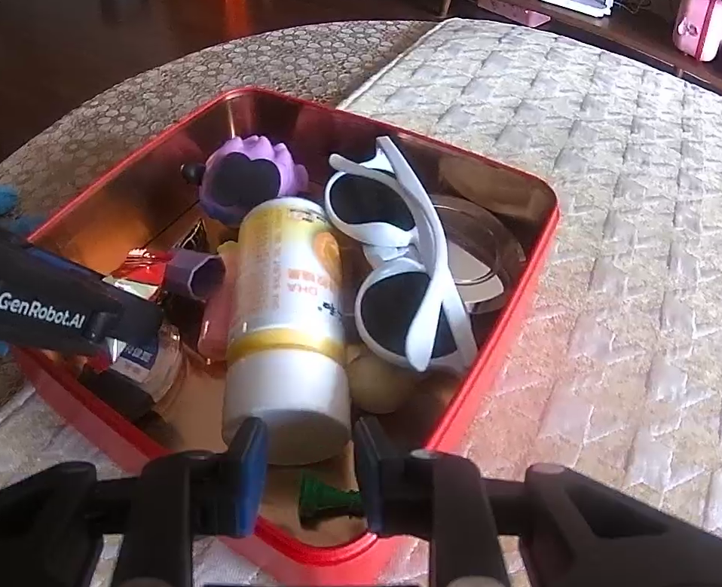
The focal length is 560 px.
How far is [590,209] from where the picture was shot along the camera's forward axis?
0.32m

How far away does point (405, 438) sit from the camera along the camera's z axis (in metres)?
0.21

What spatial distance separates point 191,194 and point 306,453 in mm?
169

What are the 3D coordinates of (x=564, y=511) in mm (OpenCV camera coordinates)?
(31, 32, 75)

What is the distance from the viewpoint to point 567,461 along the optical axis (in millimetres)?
214

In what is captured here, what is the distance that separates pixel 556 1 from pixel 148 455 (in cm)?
174.6

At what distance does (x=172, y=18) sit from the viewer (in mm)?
1802

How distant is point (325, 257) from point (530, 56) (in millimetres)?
324

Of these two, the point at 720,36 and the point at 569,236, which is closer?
the point at 569,236

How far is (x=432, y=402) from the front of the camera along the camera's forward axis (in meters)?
0.22

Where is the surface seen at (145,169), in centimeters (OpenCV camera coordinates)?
(-10.4, -6.1, 25.6)

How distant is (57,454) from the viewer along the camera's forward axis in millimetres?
207

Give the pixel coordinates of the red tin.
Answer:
(539,237)

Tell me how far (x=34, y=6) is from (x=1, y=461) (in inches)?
110.75

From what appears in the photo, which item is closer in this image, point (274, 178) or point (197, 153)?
point (274, 178)

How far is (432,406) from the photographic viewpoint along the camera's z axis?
21.9 cm

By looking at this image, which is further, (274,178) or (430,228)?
(274,178)

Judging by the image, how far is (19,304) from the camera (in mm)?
112
